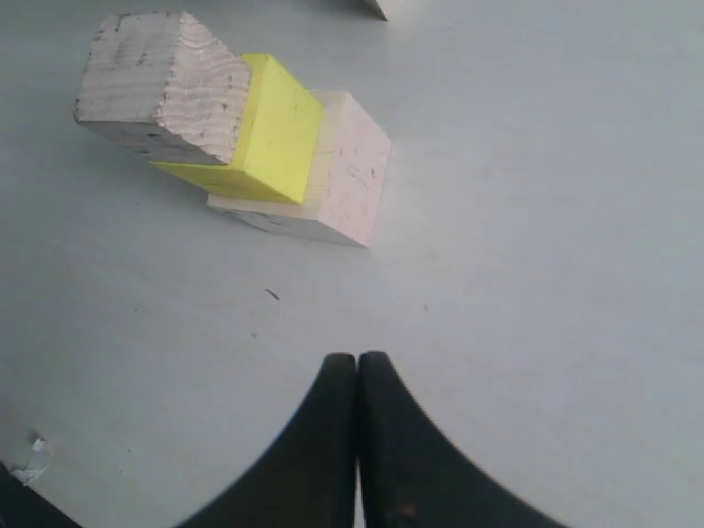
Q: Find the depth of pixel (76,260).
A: 48.7 cm.
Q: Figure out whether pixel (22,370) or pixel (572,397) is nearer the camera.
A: Pixel (572,397).
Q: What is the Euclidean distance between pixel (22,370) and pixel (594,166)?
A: 49.1 cm.
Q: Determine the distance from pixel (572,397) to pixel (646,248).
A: 9.2 cm.
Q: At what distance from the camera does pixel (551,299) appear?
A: 31.6 cm.
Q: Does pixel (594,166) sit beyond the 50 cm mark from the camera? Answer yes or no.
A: No.
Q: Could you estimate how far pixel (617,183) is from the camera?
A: 31.5 cm.
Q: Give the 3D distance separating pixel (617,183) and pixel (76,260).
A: 43.7 cm.
